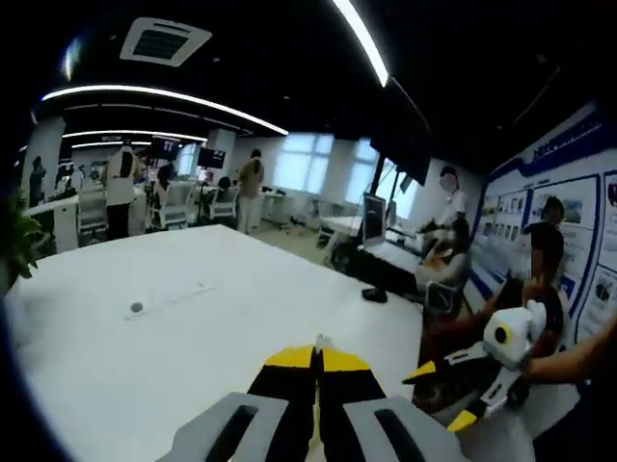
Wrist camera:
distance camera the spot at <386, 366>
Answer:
Its depth is about 37.5 centimeters.
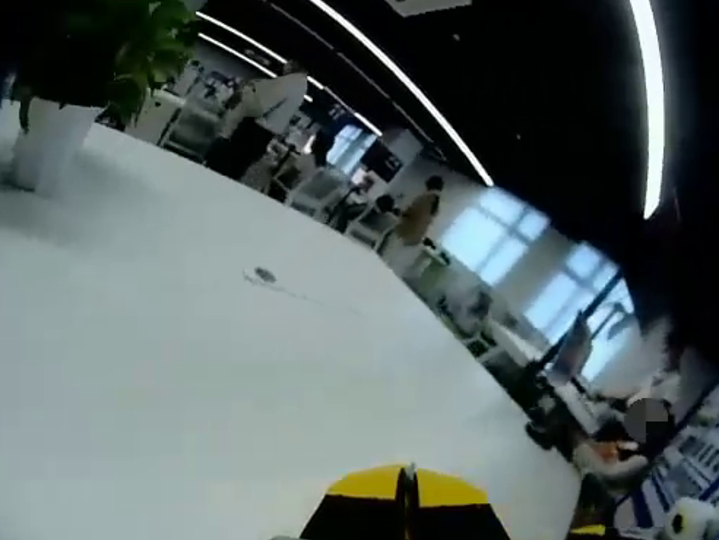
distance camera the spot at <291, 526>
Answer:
Its depth is about 16.1 centimeters.
